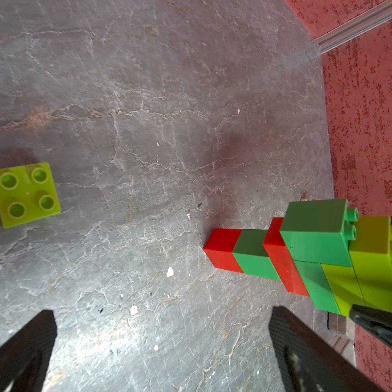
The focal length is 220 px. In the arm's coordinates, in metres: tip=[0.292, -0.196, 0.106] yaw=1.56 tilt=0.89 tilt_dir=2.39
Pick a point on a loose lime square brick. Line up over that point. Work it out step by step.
Loose lime square brick: pixel (24, 194)
Spot straight below the gripper: (84, 280)
Error right in the picture ≈ -0.046 m
Error up in the picture ≈ 0.056 m
Picture right, in the arm's axes = (cos(yaw), sin(yaw)) = (cos(1.56), sin(1.56)) = (0.011, 1.000)
Picture up, in the arm's axes = (-sin(yaw), cos(yaw)) = (-1.000, 0.011)
Move = error right * picture right + error up * picture up = -0.046 * (0.011, 1.000) + 0.056 * (-1.000, 0.011) = (-0.057, -0.045) m
Target = tip + move = (0.292, -0.196) + (-0.057, -0.045) = (0.235, -0.241) m
Length of the move = sqrt((-0.057)^2 + (-0.045)^2) = 0.073 m
Already lined up (within 0.02 m)? 0.073 >= 0.02, so no
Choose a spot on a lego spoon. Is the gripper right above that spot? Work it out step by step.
Lego spoon: pixel (317, 245)
Spot straight below the gripper: (84, 280)
Error right in the picture ≈ 0.121 m
Error up in the picture ≈ 0.024 m
Picture right, in the arm's axes = (cos(yaw), sin(yaw)) = (cos(1.56), sin(1.56)) = (0.011, 1.000)
Picture up, in the arm's axes = (-sin(yaw), cos(yaw)) = (-1.000, 0.011)
Move = error right * picture right + error up * picture up = 0.121 * (0.011, 1.000) + 0.024 * (-1.000, 0.011) = (-0.023, 0.121) m
Target = tip + move = (0.292, -0.196) + (-0.023, 0.121) = (0.269, -0.075) m
Length of the move = sqrt((-0.023)^2 + 0.121^2) = 0.123 m
Lined up (within 0.02 m)? 0.123 >= 0.02, so no
